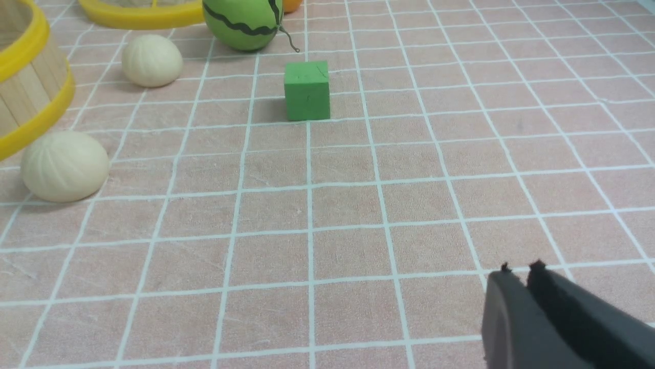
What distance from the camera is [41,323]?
25.9 cm

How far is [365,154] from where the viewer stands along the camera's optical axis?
354 millimetres

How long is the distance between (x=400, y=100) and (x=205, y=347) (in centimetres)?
26.0

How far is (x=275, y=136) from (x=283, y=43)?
0.530 feet

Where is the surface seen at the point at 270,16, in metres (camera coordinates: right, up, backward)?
(-0.064, 0.169, -0.445)

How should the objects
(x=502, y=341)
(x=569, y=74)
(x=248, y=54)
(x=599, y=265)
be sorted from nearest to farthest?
(x=502, y=341)
(x=599, y=265)
(x=569, y=74)
(x=248, y=54)

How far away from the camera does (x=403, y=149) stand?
14.05 inches

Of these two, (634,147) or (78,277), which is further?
(634,147)

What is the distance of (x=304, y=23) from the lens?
528mm

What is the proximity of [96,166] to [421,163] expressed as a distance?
0.757ft

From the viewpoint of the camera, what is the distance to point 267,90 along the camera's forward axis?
428 millimetres

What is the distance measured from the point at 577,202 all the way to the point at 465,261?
0.312 feet

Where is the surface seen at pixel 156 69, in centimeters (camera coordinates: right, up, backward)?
(-16.6, 11.4, -42.8)

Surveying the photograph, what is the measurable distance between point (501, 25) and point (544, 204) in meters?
0.27

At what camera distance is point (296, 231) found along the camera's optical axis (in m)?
0.30

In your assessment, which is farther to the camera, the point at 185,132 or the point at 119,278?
the point at 185,132

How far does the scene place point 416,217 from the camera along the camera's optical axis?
0.30 m

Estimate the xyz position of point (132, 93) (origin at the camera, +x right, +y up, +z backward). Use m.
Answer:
(-0.190, 0.093, -0.434)

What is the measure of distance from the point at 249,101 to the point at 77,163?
6.06 inches

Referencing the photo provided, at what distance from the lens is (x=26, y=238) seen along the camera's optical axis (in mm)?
306

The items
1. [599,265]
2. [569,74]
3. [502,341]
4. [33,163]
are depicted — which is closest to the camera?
[502,341]

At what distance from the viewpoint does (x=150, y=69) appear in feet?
1.40

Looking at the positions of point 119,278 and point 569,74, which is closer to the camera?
point 119,278
